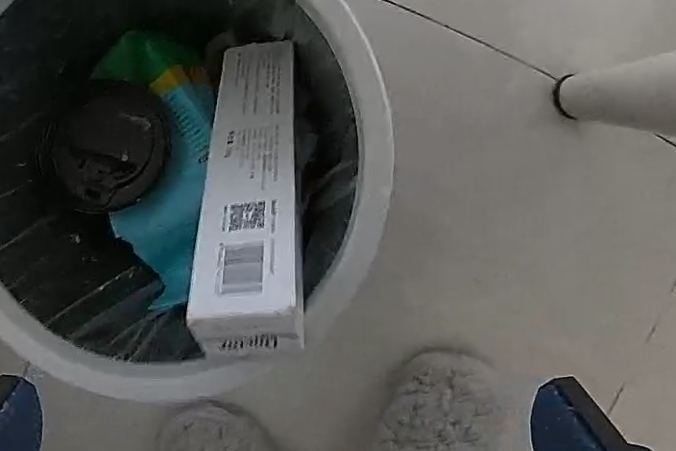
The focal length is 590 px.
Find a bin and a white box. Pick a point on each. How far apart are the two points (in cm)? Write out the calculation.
Bin: pixel (57, 287), depth ~ 32.5 cm
White box: pixel (243, 299), depth ~ 24.7 cm
Offset in the image plane ~ 11.5 cm
Depth offset = 32.5 - 24.7 = 7.8 cm
Total distance = sqrt(offset in the image plane**2 + depth offset**2) = sqrt(11.5**2 + 7.8**2) = 13.9 cm
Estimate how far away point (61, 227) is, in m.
0.356
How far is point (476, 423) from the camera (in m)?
0.487
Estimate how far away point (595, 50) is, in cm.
47.8
